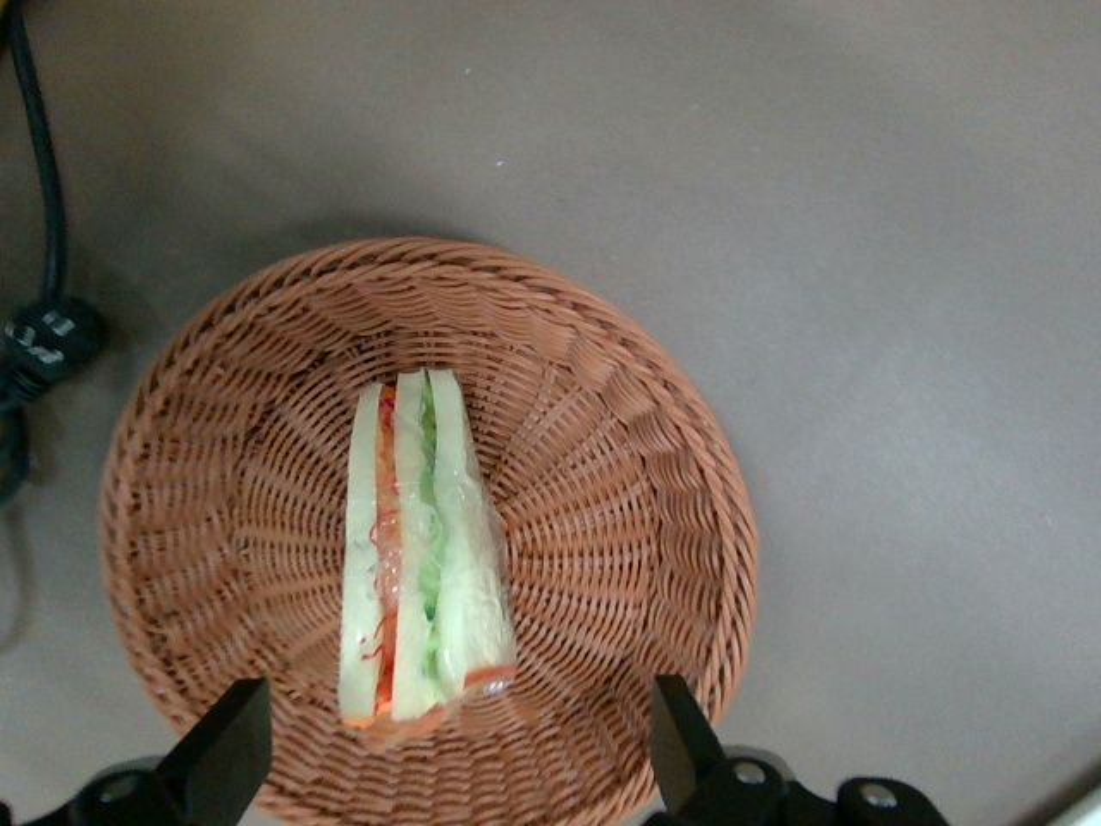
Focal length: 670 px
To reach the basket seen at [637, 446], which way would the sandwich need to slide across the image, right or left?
right

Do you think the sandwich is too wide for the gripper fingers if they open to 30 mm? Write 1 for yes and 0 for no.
1

